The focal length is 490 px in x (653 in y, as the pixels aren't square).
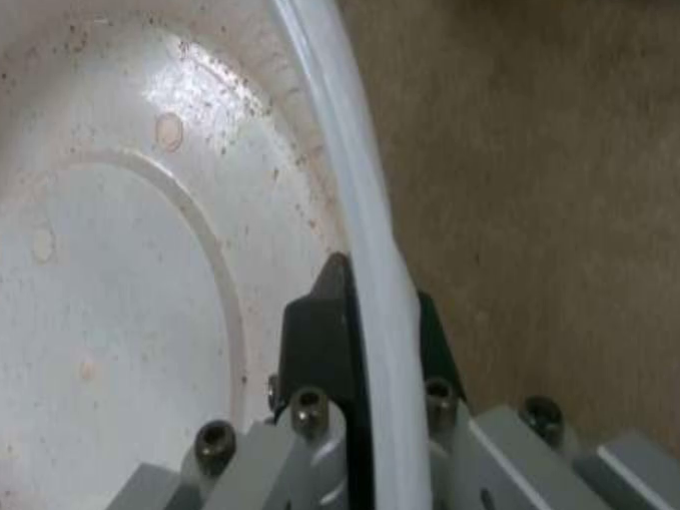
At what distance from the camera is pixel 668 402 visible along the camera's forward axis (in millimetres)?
626

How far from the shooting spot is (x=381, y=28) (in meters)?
0.71

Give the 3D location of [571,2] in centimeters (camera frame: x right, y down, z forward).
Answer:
(29.0, -23.9, 62.4)

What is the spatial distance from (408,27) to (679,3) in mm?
321

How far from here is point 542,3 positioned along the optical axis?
2.087 ft

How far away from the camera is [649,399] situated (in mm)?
632

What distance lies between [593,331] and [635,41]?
272 millimetres

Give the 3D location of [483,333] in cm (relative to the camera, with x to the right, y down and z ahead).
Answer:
(19.8, 8.1, 69.2)

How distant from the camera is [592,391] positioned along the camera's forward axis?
0.65 metres

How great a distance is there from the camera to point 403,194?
0.72m

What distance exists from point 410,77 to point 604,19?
0.799ft

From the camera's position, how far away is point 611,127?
62.2cm

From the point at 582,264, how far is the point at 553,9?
24.7cm

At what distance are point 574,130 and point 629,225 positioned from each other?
110 millimetres

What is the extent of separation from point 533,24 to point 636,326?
1.032 feet

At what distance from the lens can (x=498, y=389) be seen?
0.69m

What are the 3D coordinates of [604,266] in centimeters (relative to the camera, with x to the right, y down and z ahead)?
(33.4, 1.0, 63.7)

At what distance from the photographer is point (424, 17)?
68.9 cm
